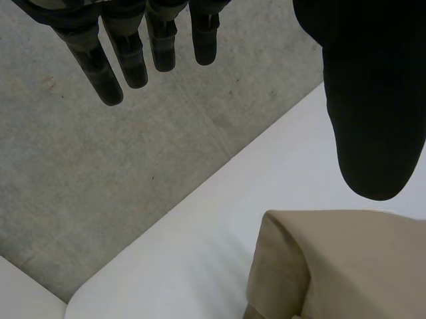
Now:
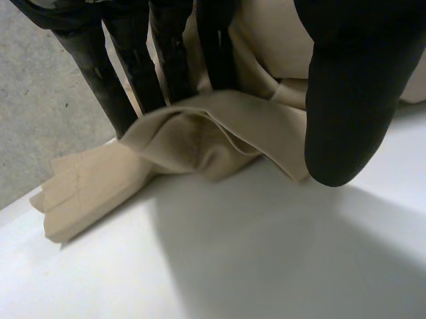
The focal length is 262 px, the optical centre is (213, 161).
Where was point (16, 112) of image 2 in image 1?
[120, 188]
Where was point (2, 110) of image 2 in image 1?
[112, 188]
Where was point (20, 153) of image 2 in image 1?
[123, 217]
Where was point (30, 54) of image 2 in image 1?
[130, 146]
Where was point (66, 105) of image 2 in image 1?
[153, 178]
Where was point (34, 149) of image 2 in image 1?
[132, 213]
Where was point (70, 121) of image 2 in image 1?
[155, 189]
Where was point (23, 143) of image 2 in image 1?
[125, 210]
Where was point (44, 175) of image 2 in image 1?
[138, 231]
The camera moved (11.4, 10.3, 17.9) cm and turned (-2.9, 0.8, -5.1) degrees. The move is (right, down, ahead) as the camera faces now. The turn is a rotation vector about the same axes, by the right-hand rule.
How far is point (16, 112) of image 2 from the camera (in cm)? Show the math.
Match in image 1: (120, 188)
Lens distortion: small
With the camera's turn undone = (120, 188) rotated by (2.9, -0.8, 5.1) degrees = (115, 166)
Shift in x = 115 - 16 = 99 px
Pixels from centre = 115 - 213 = -98 px
Depth = (focal length * move right - pixels from centre * move ahead) / shift = (262 * 11.4 - (-98) * 17.9) / 99 = (2986.8 - (-1754.2)) / 99 = 4741 / 99 = 47.9 cm
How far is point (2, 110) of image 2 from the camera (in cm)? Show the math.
Match in image 1: (112, 188)
Lens distortion: small
With the camera's turn undone = (112, 188) rotated by (2.9, -0.8, 5.1) degrees = (107, 166)
Shift in x = 107 - 2 = 105 px
Pixels from centre = 107 - 213 = -106 px
Depth = (focal length * move right - pixels from centre * move ahead) / shift = (262 * 11.4 - (-106) * 17.9) / 105 = (2986.8 - (-1897.4)) / 105 = 4884.2 / 105 = 46.5 cm
